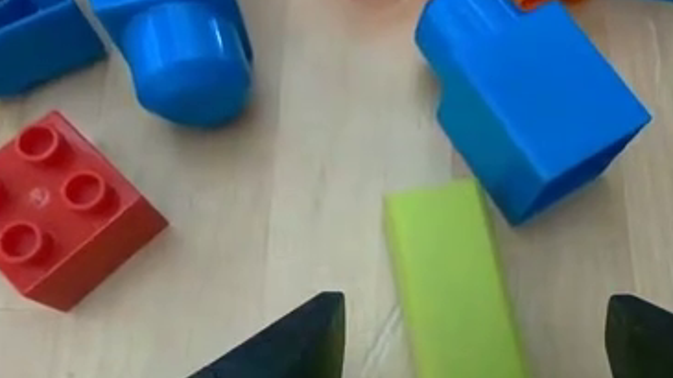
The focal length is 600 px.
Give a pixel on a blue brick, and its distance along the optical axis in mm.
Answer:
(539, 91), 132 mm

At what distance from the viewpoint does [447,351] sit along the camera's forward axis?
0.13 meters

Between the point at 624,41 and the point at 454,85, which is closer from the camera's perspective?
the point at 454,85

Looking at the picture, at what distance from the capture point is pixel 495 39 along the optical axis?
13.8cm

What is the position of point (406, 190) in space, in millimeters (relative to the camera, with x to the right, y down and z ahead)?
(19, 1, 156)

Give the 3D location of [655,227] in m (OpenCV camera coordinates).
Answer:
(0.085, 0.010, 0.149)

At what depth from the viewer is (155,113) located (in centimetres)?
15.3

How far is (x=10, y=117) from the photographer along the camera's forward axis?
0.17 metres

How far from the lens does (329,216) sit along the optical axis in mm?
155

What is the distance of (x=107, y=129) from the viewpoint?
16.7cm

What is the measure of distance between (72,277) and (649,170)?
0.483ft

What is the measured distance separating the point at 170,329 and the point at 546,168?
0.10 metres

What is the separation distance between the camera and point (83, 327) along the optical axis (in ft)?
0.49

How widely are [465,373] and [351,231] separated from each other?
0.05m

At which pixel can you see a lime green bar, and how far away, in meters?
(471, 347), 0.127 meters

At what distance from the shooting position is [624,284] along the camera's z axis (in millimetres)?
143

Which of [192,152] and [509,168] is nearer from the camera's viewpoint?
[509,168]

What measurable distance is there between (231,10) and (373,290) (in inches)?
2.99

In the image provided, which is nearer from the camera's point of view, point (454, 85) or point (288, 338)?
point (288, 338)
